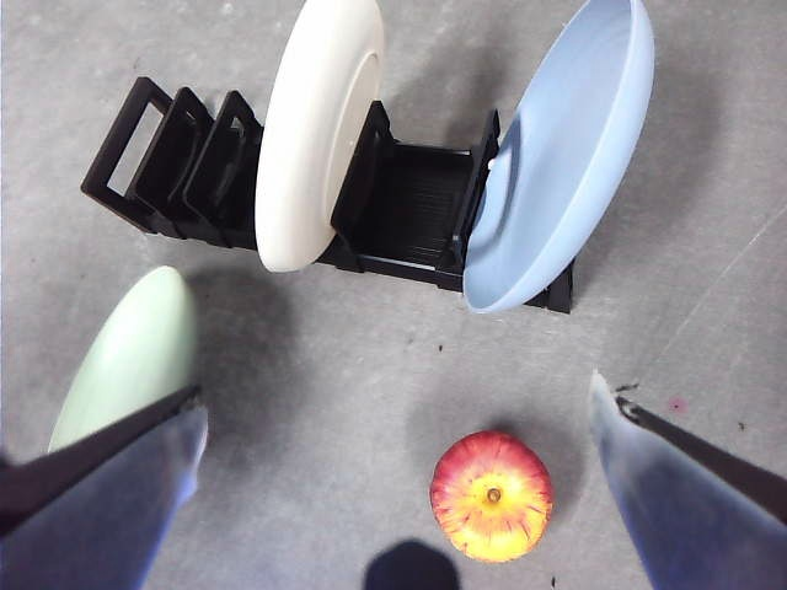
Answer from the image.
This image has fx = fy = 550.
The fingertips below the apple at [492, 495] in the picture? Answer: No.
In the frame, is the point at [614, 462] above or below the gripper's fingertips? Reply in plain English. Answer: The point at [614, 462] appears below the gripper's fingertips in the frame.
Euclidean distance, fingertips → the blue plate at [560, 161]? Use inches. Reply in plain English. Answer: Measured at the fingertips, my distance to the blue plate at [560, 161] is 10.6 inches.
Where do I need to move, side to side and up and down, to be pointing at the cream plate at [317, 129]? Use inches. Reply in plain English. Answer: To point right at the cream plate at [317, 129], I need to shift 1.8 inches left and 1.8 inches up.
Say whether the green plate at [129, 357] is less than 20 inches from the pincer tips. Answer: Yes.
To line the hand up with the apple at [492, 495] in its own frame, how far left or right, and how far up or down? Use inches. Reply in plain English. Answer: To center the apple at [492, 495] on the tool axis, the gripper moves 1.9 inches right and 5.6 inches down.
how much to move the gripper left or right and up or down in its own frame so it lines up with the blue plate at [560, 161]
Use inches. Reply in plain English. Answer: The alignment correction needed for the blue plate at [560, 161] in the tool frame is 4.0 inches right and 0.9 inches up.
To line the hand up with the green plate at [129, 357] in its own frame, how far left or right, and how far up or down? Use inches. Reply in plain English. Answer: To line the gripper up with the green plate at [129, 357] in its own frame, it should move 7.8 inches left and 4.6 inches down.
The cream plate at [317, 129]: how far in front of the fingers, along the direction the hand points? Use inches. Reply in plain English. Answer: Moving straight along its axis, the tool tip reaches the level of the cream plate at [317, 129] after 7.5 inches.
